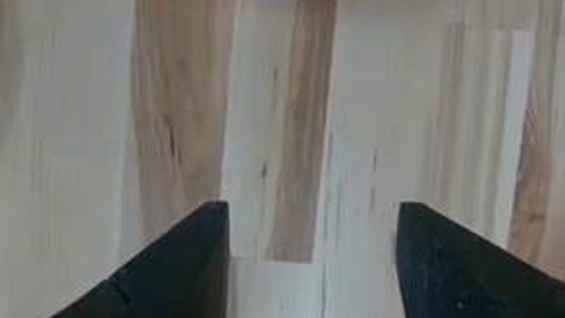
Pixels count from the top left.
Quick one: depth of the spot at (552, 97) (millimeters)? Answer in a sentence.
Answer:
Seen from the camera, the spot at (552, 97) lies at a depth of 278 millimeters.
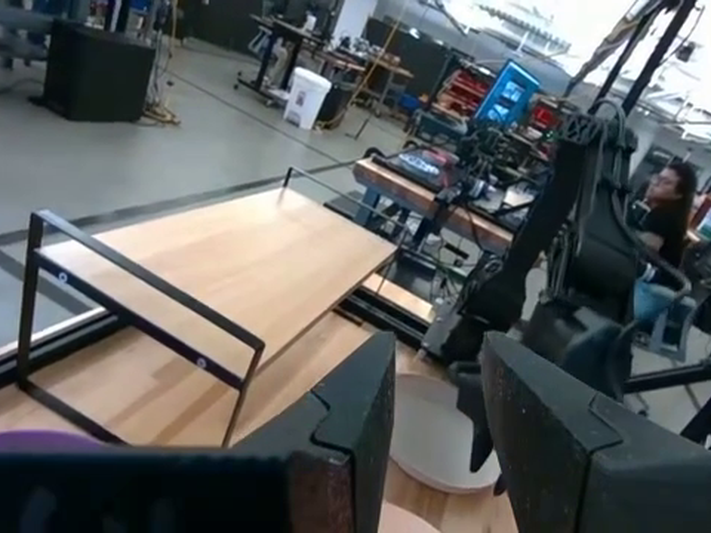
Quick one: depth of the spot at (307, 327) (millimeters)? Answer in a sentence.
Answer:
Seen from the camera, the spot at (307, 327) lies at a depth of 443 millimeters.
